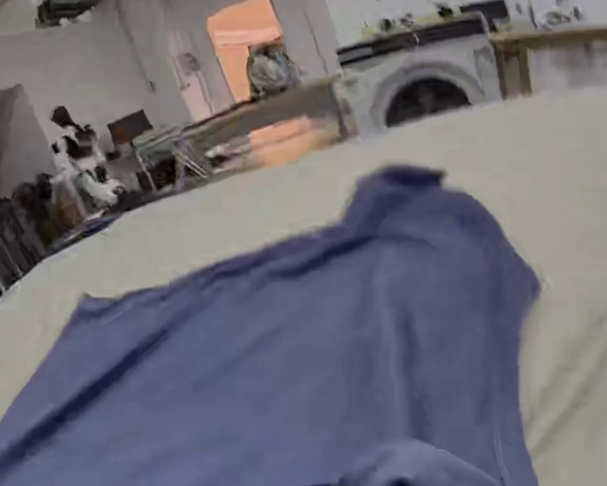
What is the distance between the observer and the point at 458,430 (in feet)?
0.689

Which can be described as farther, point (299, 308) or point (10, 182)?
point (10, 182)

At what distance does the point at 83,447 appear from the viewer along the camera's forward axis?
32.8cm

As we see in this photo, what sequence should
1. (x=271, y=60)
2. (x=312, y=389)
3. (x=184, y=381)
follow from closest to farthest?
(x=312, y=389) < (x=184, y=381) < (x=271, y=60)

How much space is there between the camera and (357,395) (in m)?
0.268

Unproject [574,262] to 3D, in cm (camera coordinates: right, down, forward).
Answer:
(23.2, 1.0, 30.1)

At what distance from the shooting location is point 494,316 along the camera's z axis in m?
0.282

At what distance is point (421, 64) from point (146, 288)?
1299 mm

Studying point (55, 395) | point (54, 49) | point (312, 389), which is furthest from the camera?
point (54, 49)

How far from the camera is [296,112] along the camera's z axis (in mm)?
1795

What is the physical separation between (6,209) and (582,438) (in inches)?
228.55

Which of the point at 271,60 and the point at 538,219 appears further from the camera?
the point at 271,60

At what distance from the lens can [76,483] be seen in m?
0.284

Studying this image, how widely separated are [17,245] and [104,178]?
1804 mm

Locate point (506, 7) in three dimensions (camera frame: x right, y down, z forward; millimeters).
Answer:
(3640, -4671, 6447)

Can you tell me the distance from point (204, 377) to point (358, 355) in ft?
0.494

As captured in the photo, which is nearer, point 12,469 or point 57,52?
point 12,469

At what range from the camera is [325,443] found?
9.57 inches

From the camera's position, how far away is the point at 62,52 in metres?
4.977

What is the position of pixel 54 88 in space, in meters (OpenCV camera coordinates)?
(-3.442, -2.228, 4.843)

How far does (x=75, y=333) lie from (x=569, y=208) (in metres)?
0.706

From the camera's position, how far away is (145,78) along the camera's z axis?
613.7 centimetres

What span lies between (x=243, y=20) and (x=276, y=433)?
7.074m
